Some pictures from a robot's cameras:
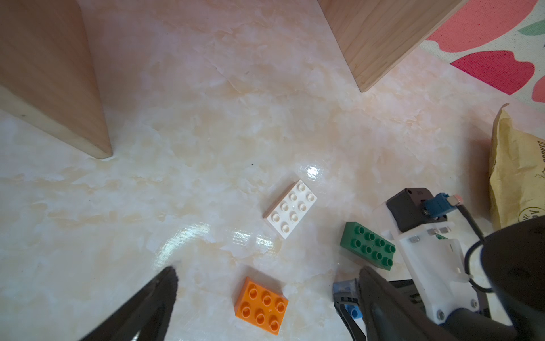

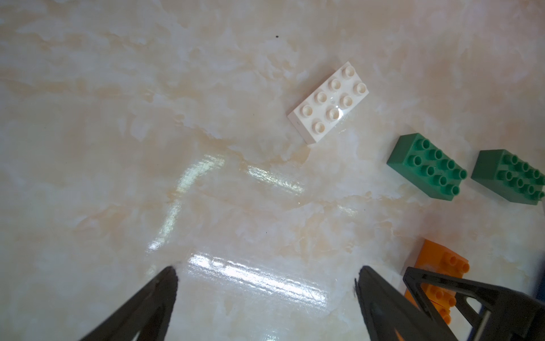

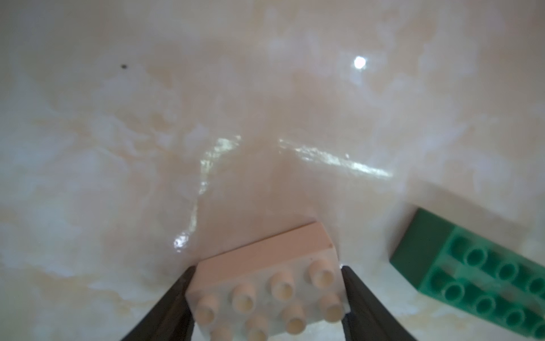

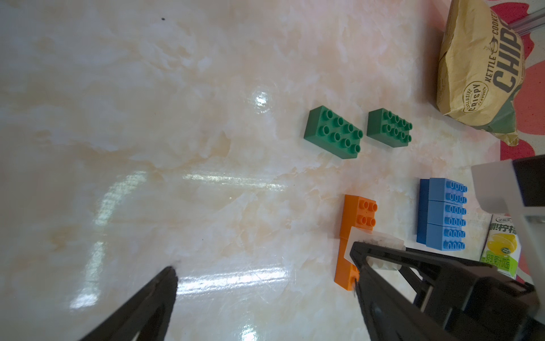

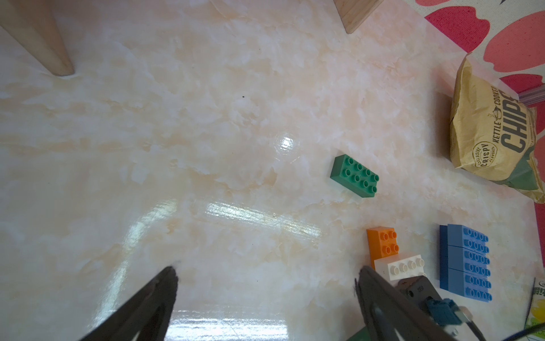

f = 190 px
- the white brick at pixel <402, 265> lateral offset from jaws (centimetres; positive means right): +16.6
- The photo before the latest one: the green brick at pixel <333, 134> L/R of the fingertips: right
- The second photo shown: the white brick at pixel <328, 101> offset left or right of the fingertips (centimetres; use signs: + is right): +4.9
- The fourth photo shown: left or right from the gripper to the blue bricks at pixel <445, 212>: right
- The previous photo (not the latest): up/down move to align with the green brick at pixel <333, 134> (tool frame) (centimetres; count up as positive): +2.8
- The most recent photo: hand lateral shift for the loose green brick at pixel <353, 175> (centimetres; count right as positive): +11.3
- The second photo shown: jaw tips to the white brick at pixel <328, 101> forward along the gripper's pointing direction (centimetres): 10.1
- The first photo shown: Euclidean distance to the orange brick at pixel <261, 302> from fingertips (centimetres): 12.8
